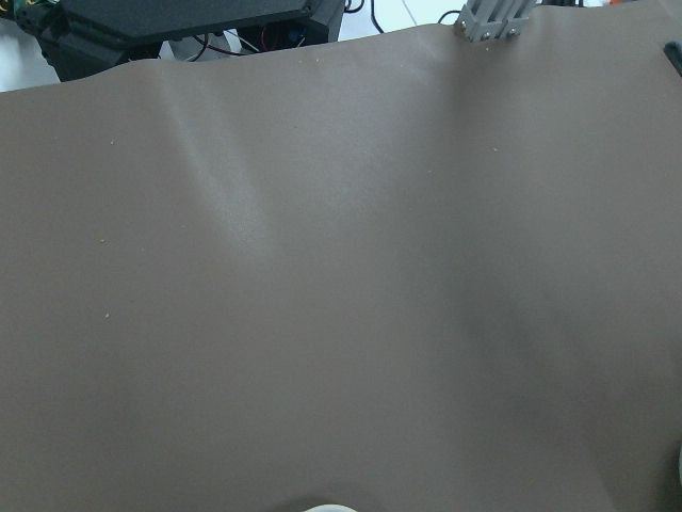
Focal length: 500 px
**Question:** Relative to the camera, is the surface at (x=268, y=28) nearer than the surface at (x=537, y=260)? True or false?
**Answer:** False

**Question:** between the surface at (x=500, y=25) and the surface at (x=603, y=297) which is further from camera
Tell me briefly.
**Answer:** The surface at (x=500, y=25).

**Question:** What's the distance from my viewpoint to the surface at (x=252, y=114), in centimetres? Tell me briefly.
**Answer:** Close to 42.5 centimetres.

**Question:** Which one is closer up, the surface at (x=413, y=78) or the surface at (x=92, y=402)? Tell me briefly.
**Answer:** The surface at (x=92, y=402) is closest.

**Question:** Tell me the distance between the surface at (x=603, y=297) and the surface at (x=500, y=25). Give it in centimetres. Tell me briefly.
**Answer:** About 28.5 centimetres apart.

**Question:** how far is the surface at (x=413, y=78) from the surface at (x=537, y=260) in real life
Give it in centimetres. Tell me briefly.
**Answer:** Estimated: 20.8 centimetres.

